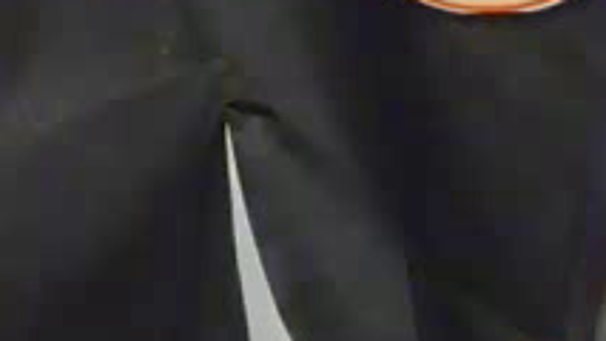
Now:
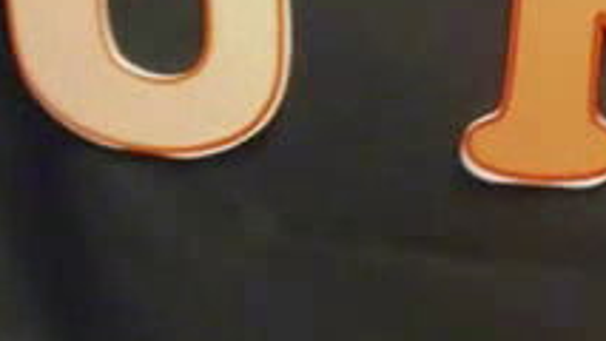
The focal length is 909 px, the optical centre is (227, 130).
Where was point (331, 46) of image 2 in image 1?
out of view
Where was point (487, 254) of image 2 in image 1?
out of view
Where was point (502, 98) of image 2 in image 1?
out of view
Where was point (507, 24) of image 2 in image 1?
out of view
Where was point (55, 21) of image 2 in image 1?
out of view
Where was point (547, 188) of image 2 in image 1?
out of view
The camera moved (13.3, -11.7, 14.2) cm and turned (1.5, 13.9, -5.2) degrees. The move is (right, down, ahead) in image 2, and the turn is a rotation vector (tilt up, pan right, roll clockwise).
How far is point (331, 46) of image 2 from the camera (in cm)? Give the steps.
In image 1: out of view, so can't triangulate
Estimated depth ≈ 67.0 cm
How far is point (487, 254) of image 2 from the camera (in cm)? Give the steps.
In image 1: out of view, so can't triangulate
Estimated depth ≈ 63.8 cm
